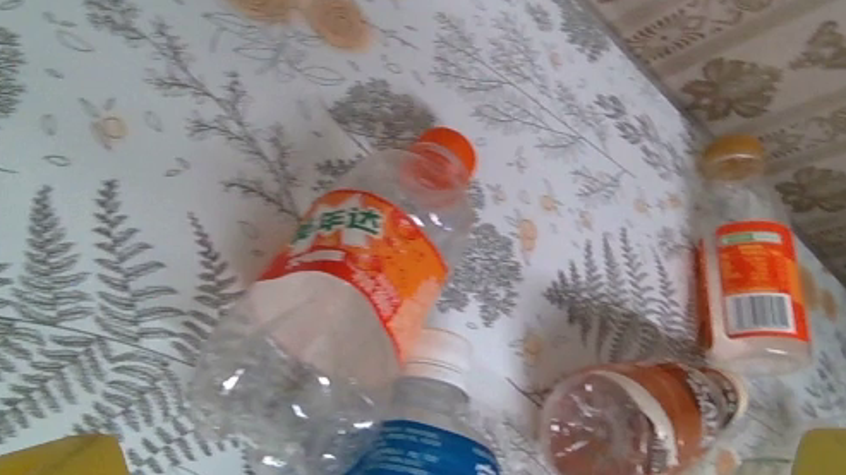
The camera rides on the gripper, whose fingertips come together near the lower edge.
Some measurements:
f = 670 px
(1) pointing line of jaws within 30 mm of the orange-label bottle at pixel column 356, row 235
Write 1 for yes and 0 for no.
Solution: 0
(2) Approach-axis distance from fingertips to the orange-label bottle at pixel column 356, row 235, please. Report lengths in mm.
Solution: 128 mm
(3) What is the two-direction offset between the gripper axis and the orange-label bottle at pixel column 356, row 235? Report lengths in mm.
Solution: left by 32 mm, down by 30 mm
